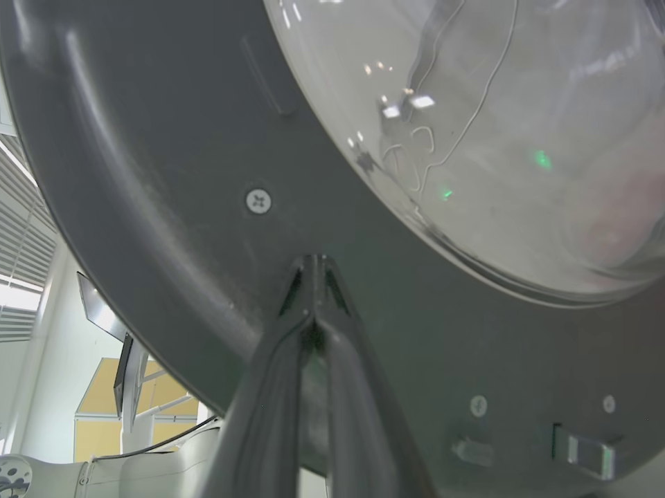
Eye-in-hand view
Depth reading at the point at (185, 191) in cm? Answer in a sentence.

The point at (185, 191) is at a depth of 12 cm.

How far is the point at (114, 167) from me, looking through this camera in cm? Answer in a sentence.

The estimated depth of the point at (114, 167) from the camera is 11 cm.

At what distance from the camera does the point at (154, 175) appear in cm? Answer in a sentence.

The camera sees the point at (154, 175) at a depth of 11 cm.

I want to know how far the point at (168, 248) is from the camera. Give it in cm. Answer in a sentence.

From the lens, the point at (168, 248) is about 11 cm away.

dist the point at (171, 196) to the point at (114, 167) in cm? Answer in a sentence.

Measured point to point, the point at (171, 196) and the point at (114, 167) are 2 cm apart.

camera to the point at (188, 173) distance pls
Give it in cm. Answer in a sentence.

The estimated depth of the point at (188, 173) from the camera is 12 cm.

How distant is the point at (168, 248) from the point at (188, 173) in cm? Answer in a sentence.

Measured point to point, the point at (188, 173) and the point at (168, 248) are 3 cm apart.

